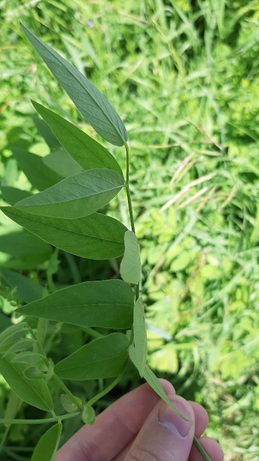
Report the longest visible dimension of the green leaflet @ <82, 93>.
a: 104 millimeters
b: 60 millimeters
b
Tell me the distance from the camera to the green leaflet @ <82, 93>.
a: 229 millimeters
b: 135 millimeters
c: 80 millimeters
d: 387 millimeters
a
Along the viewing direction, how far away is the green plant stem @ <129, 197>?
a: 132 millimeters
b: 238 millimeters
b
